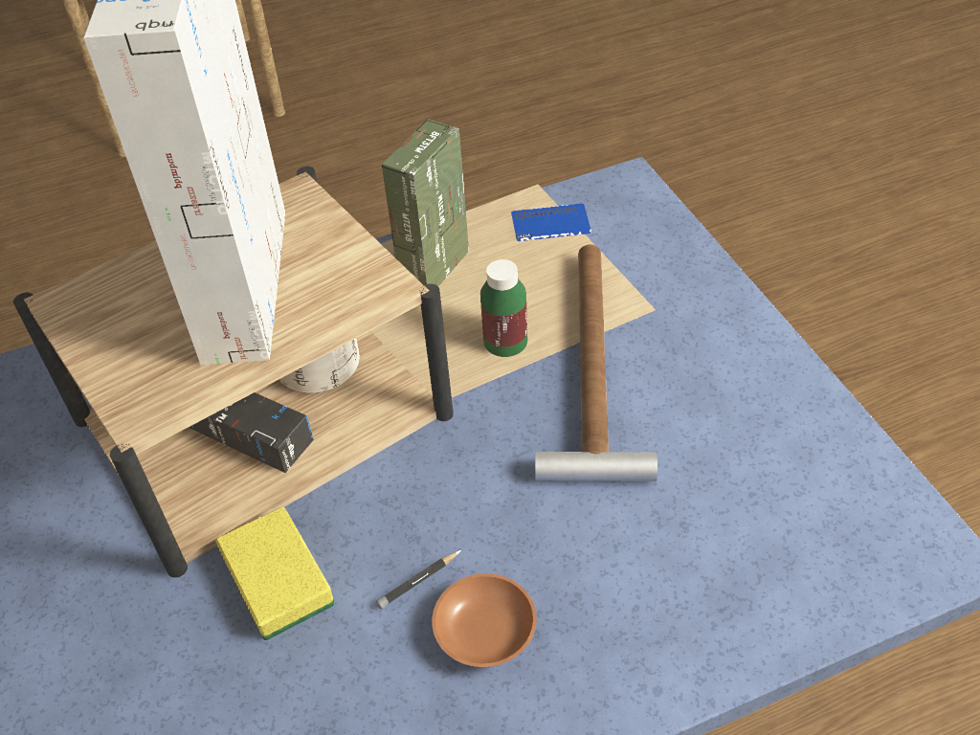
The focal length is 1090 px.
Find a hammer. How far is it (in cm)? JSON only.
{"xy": [593, 398], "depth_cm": 103.6}
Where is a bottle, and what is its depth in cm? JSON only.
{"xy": [503, 310], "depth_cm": 106.4}
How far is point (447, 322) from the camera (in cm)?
115.0
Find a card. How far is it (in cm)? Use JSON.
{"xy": [550, 222], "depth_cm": 125.1}
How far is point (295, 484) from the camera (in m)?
1.003
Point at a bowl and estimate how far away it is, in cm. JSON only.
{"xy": [484, 620], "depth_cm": 90.6}
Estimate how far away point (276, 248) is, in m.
0.961
